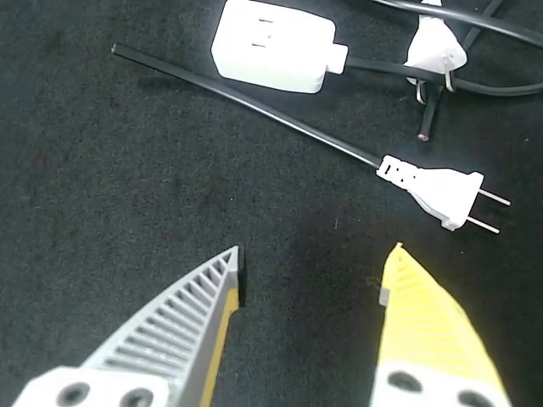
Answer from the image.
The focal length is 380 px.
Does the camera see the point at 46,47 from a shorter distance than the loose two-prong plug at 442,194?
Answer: Nope
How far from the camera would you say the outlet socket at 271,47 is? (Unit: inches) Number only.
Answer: 6.4
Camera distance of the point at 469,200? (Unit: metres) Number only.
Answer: 0.153
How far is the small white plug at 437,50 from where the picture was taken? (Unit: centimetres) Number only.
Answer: 16.2
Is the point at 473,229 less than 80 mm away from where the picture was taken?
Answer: Nope
